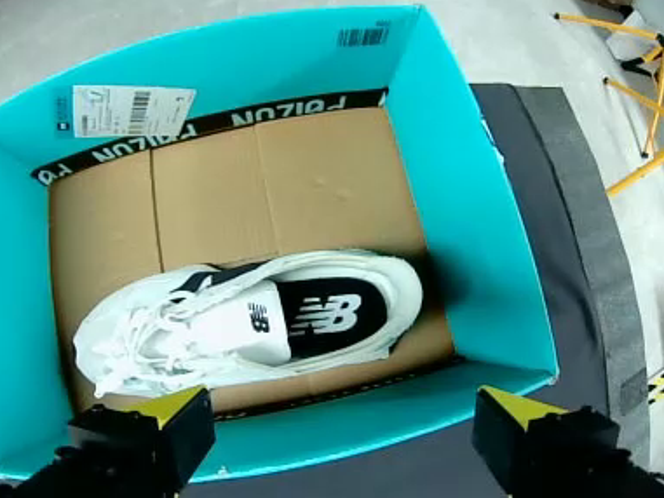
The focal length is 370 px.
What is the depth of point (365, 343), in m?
0.247
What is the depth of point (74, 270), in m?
0.303
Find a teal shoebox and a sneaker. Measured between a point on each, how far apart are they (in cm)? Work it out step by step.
Teal shoebox: at (255, 70), depth ~ 26.7 cm
Sneaker: at (312, 310), depth ~ 27.9 cm
Gap across the image ~ 20.1 cm
Depth gap = 27.9 - 26.7 = 1.2 cm
Straight-line distance = sqrt(gap across the image**2 + depth gap**2) = sqrt(20.1**2 + 1.2**2) = 20.1 cm
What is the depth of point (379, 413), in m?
0.219
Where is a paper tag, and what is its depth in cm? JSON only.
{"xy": [107, 110], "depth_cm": 24.7}
